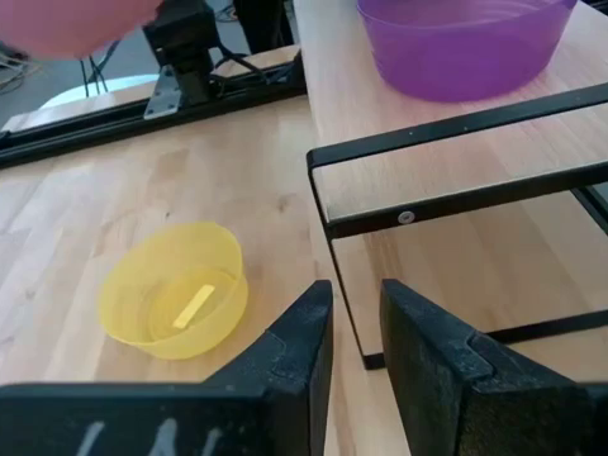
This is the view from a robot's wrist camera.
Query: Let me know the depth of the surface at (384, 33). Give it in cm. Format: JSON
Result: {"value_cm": 21.4}
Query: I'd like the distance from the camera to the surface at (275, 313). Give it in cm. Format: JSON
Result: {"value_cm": 33.1}
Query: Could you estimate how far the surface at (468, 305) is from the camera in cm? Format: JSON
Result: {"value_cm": 29.7}
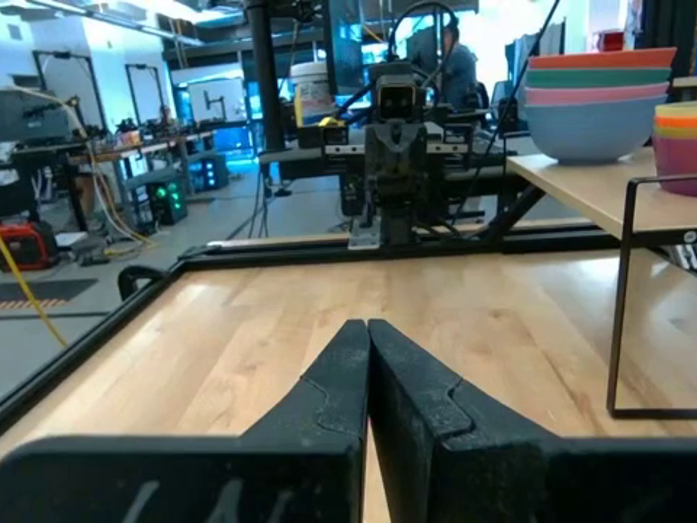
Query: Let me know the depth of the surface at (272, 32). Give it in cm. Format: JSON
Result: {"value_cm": 115.6}
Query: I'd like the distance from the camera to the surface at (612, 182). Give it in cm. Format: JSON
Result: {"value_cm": 45.7}
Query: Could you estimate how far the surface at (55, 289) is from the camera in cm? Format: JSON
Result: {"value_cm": 322.9}
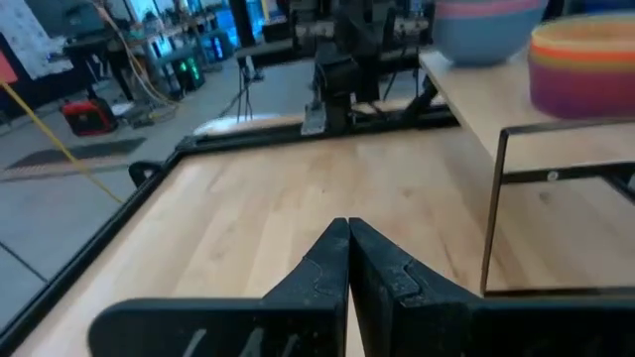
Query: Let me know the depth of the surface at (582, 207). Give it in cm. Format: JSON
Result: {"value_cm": 39.3}
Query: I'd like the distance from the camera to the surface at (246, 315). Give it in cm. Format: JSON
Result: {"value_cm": 3.5}
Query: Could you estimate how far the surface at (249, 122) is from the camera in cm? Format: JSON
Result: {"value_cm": 80.2}
